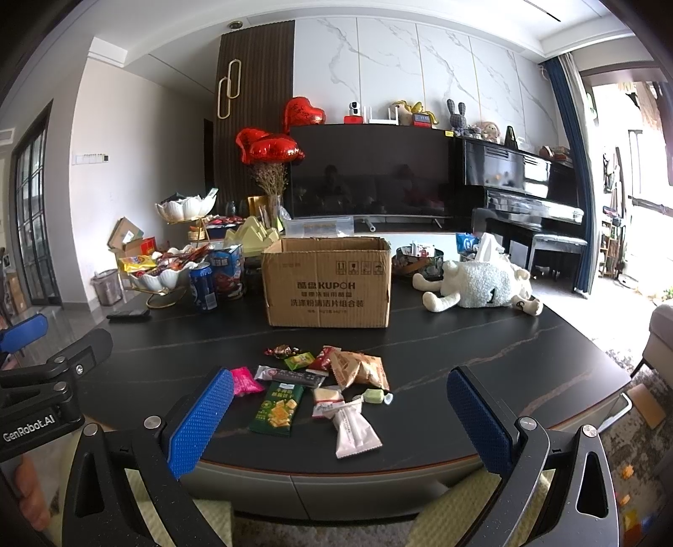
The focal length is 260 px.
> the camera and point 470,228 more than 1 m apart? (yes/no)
yes
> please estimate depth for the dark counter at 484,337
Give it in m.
0.45 m
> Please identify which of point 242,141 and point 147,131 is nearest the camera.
point 242,141
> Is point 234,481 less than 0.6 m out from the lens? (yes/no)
yes
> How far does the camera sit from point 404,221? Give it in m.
1.91 m
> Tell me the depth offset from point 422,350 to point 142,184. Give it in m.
1.65 m
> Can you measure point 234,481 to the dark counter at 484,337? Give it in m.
0.48 m
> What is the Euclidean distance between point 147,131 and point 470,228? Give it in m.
3.43 m
